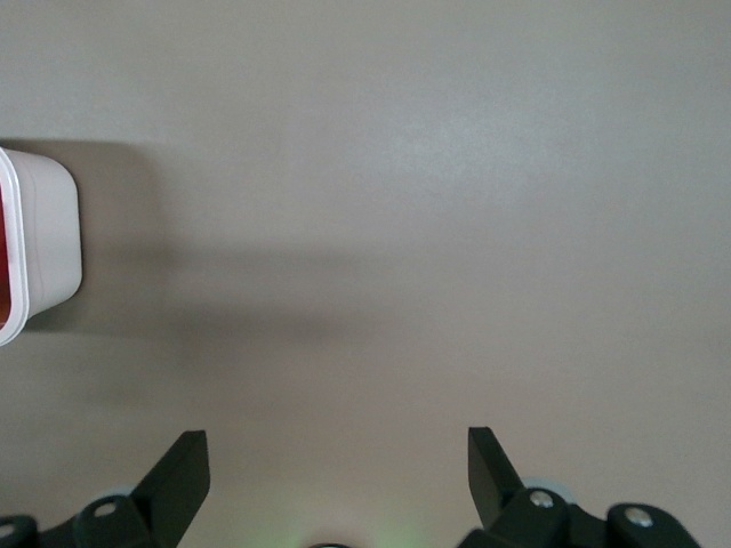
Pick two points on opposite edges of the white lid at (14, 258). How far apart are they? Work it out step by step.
True size ≈ 17.7 cm
Opposite edges: (14, 170), (14, 337)
Size in the image = 337 − 170 = 167 px
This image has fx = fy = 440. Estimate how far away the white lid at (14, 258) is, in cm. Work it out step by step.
Depth = focal length × true size / size in the image = 440 × 17.7 / 167 = 46.6 cm
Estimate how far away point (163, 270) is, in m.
0.604
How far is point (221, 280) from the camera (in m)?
0.603
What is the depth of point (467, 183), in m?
0.565
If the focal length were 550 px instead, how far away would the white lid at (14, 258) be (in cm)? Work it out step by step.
Depth = focal length × true size / size in the image = 550 × 17.7 / 167 = 58.3 cm
